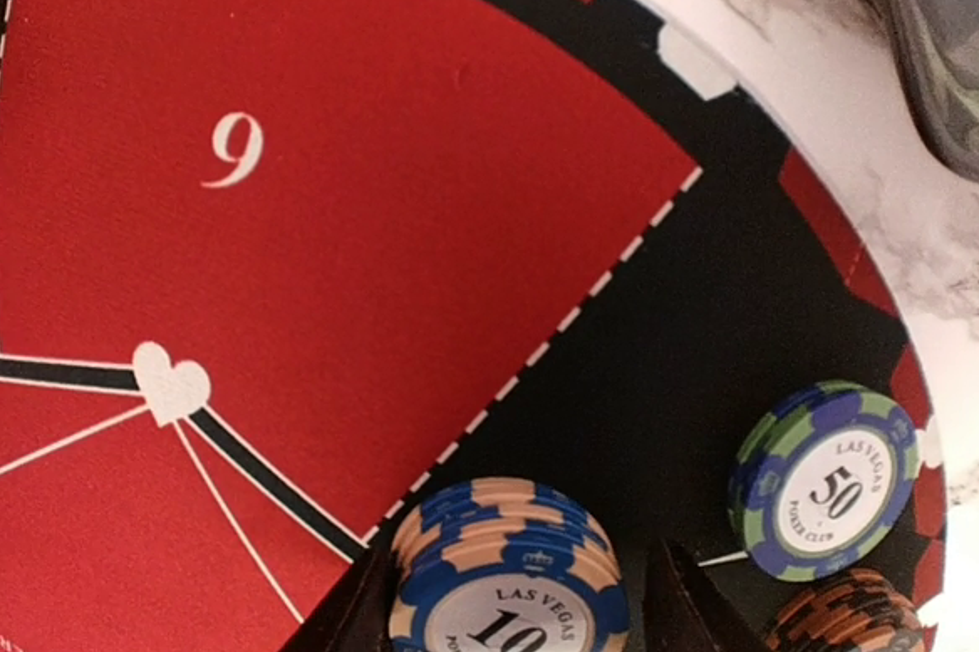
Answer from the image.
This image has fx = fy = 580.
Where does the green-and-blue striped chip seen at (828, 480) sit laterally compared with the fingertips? right 0.055 m
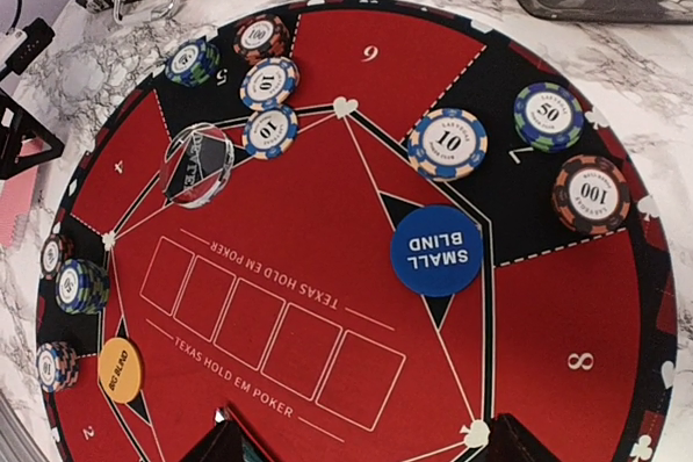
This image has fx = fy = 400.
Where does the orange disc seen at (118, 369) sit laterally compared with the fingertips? left 0.176 m
